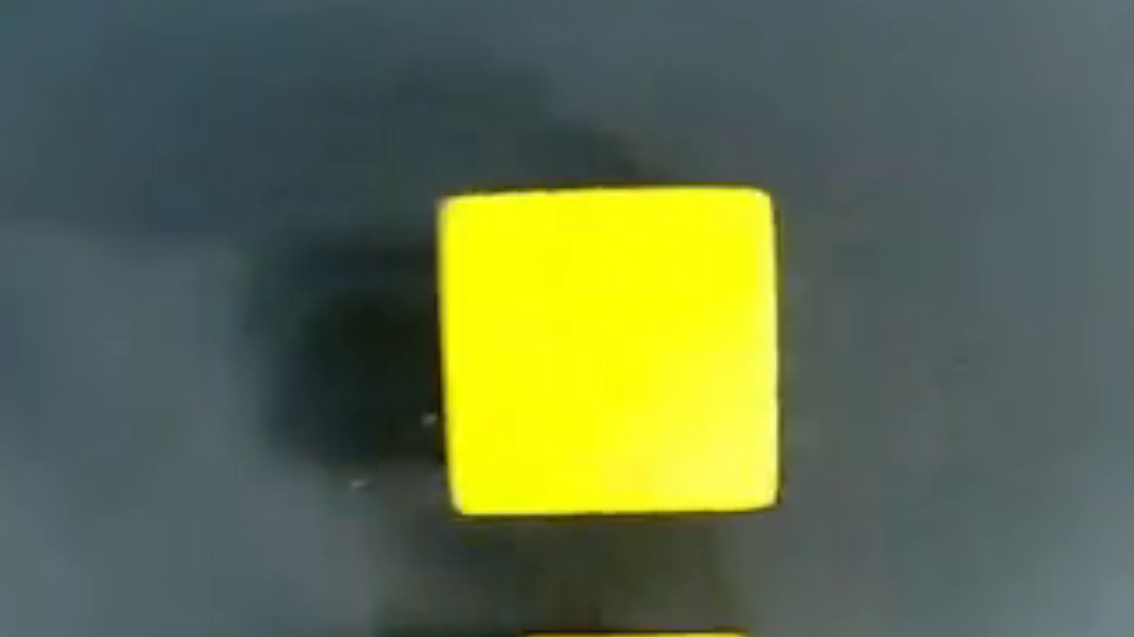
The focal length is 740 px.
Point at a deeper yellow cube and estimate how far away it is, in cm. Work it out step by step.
Position in the image: (610, 316)
Opposite edges: (442, 351), (775, 351)
Span in pixels = 775 - 442 = 333 px
Actual span ≈ 3.0 cm
Distance = focal length · actual span / span in pixels = 740 · 3.0 / 333 = 6.7 cm
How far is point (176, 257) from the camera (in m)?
0.10
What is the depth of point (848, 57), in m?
0.09
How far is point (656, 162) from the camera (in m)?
0.09
